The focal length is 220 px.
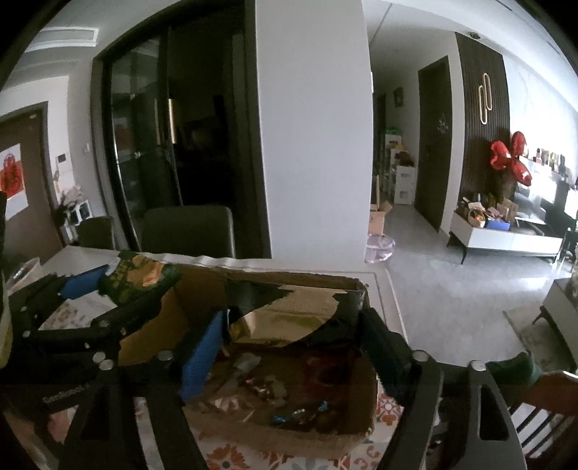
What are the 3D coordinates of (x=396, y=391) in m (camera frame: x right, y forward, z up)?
(0.036, 0.060, -0.050)

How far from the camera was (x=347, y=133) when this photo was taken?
1013 mm

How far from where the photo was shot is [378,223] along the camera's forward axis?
163.7cm

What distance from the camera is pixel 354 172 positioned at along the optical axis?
1.113m

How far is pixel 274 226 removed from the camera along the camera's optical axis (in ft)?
4.371

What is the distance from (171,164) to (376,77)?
3691 millimetres

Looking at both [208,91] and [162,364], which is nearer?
[162,364]

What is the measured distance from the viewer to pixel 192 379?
0.065m

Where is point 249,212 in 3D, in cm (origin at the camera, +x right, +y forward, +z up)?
(-28.6, 143.4, 24.3)

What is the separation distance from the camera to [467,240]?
1.519 m

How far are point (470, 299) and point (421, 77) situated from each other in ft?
9.208

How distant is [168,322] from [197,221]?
1.351 feet

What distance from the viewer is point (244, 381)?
0.786 feet

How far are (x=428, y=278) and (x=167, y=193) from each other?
212.2cm

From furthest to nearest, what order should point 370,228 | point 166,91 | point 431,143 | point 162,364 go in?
point 431,143 > point 370,228 > point 166,91 > point 162,364

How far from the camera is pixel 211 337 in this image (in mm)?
89

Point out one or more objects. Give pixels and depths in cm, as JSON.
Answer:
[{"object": "tan-and-black snack bag", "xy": [289, 318], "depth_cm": 10.6}]
